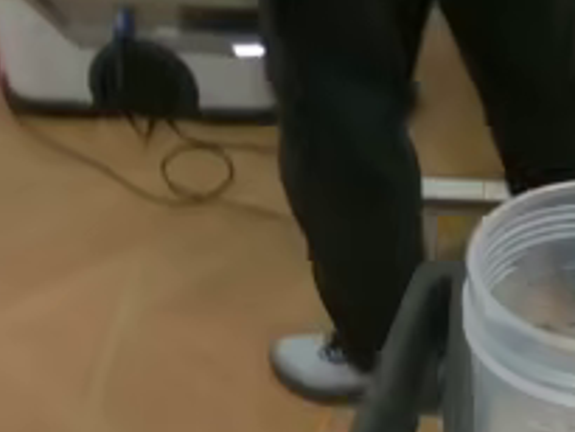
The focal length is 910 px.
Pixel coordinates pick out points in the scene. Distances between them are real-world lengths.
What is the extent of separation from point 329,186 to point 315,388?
38.4 centimetres

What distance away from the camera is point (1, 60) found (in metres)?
1.97

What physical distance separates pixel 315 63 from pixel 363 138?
0.307 feet

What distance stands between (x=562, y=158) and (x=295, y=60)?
36.8 cm

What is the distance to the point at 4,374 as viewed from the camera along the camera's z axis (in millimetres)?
1419

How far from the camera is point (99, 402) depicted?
53.68 inches

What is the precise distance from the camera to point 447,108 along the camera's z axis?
1991 mm

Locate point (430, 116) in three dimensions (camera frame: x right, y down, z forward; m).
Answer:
(0.309, -0.214, 1.960)

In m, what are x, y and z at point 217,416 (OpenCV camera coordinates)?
(-0.095, 0.284, 1.321)

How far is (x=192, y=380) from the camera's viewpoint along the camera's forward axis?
138.1 centimetres

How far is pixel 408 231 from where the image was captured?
109.3 centimetres

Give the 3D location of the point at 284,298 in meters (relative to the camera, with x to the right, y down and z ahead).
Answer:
(0.000, 0.135, 1.513)

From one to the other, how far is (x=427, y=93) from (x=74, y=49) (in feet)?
2.33

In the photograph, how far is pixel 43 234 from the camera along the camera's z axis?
1681 millimetres

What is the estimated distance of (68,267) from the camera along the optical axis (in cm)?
160.8

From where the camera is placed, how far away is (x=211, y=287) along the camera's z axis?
60.97 inches
